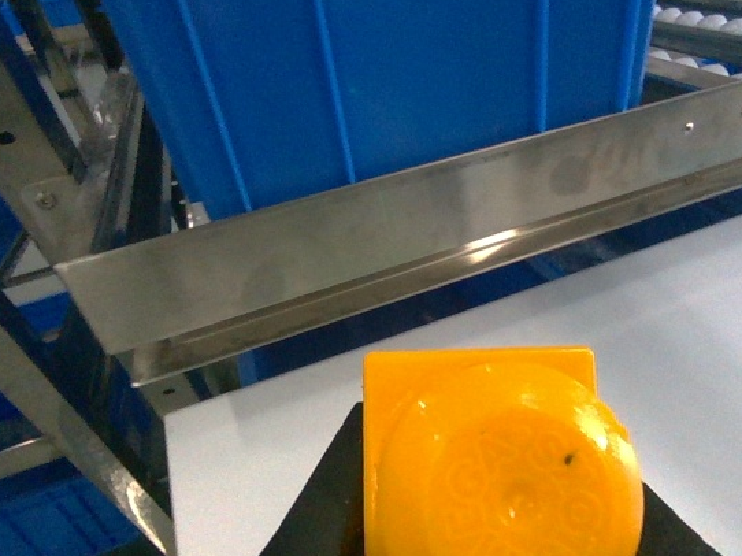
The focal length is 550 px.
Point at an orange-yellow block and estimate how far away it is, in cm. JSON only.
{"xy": [499, 488], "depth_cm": 6.3}
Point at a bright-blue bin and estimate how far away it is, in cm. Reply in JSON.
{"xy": [368, 58], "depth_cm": 30.7}
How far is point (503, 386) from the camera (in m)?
0.068
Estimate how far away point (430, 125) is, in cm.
34.3
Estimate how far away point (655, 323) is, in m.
0.478
